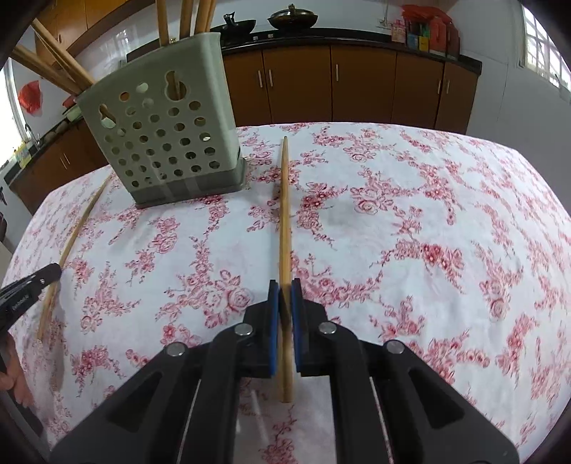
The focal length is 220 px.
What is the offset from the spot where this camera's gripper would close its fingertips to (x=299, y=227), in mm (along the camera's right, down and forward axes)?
(10, -41, 37)

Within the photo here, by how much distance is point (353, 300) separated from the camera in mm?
125

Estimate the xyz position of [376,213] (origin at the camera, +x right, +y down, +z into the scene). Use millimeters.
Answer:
(75, -16, 169)

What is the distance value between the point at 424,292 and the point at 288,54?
1298mm

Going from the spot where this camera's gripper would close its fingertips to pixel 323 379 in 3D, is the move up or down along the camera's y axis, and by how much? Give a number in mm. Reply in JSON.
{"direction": "down", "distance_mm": 41}

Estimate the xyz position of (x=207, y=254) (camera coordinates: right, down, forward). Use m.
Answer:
(-0.058, 0.016, 0.156)

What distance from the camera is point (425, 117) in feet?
3.791

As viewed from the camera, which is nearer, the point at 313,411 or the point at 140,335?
the point at 313,411

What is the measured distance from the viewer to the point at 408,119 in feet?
3.893

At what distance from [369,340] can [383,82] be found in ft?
4.749

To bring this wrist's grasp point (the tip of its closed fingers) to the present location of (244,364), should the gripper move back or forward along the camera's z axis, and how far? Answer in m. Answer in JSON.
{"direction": "back", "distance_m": 0.063}

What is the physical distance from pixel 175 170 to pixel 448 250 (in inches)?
9.64

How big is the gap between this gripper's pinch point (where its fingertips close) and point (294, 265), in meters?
0.022

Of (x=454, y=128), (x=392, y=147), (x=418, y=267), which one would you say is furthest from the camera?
(x=454, y=128)

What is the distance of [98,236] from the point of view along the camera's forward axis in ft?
0.607

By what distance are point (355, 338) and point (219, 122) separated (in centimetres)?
16.6

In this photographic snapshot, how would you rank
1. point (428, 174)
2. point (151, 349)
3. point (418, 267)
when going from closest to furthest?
point (151, 349)
point (418, 267)
point (428, 174)

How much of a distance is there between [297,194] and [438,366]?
0.172 meters

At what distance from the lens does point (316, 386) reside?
9.4 centimetres

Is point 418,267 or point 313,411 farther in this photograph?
point 418,267

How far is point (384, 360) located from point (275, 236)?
0.384 ft

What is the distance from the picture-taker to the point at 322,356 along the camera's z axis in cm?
7.0

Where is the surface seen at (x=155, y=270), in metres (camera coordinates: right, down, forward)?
(-0.102, 0.030, 0.150)

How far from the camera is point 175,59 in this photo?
0.327ft

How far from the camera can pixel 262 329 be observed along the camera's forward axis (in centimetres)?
8.3

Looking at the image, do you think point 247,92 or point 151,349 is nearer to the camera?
point 151,349

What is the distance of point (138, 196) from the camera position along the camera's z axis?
19.5 cm
